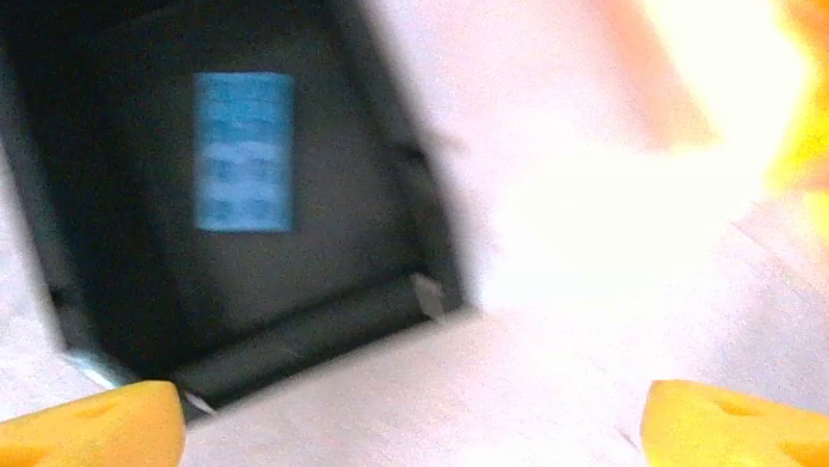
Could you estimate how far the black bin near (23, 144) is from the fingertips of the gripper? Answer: 5.7 inches
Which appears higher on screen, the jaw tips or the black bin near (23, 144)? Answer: the black bin near (23, 144)
